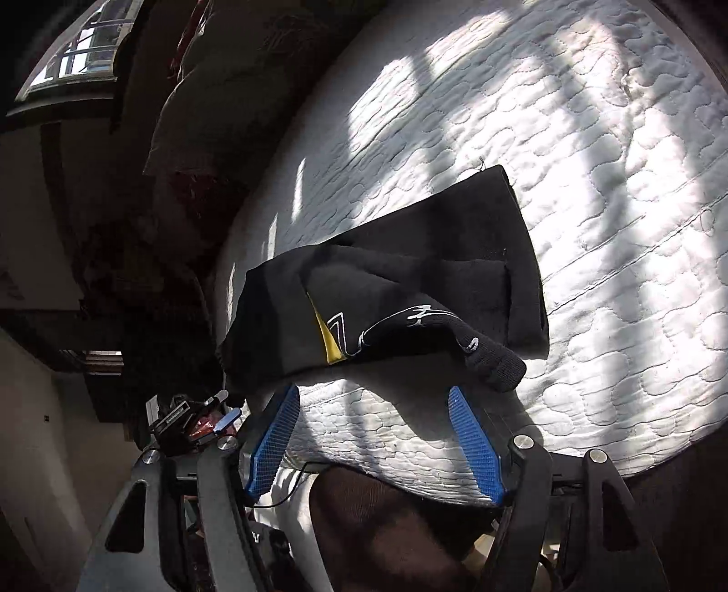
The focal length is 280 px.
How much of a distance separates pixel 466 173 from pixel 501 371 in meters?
0.123

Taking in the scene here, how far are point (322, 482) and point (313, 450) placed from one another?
4.7 cm

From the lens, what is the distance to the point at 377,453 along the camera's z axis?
249 millimetres

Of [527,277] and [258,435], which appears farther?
[527,277]

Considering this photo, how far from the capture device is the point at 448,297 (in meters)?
0.163

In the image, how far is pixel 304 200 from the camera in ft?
0.998

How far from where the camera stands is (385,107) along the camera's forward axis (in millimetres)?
211

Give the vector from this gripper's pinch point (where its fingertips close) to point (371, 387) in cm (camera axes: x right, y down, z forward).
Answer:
(-0.1, 2.7, 10.3)

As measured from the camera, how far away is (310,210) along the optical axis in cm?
29.3

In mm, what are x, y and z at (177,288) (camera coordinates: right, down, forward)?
(-761, -94, 912)

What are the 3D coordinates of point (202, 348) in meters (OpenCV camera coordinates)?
(-0.474, 0.102, 0.681)

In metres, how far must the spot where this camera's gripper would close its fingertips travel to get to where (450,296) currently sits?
0.073

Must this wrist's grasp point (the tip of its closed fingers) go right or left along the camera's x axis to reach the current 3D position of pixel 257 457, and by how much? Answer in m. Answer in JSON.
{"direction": "left", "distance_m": 0.034}

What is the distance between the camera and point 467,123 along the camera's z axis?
0.153 m

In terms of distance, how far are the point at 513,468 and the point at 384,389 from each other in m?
0.164

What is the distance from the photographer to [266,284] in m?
0.300

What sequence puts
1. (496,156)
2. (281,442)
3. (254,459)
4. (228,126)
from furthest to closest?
(228,126) > (496,156) > (281,442) > (254,459)

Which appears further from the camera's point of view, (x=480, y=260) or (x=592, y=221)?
(x=480, y=260)

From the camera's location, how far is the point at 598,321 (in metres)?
0.104

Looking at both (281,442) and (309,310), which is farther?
(309,310)

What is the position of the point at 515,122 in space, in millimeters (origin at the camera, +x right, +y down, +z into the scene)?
(89, -118, 127)

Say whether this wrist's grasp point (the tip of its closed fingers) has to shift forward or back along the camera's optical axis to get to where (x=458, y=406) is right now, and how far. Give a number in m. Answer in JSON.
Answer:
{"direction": "back", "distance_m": 0.025}

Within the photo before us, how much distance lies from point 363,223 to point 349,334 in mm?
98

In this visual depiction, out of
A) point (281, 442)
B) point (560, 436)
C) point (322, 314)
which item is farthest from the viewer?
point (322, 314)

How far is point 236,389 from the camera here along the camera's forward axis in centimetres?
38.7

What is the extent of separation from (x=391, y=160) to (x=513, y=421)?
21.2 cm

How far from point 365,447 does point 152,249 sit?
1.134 metres
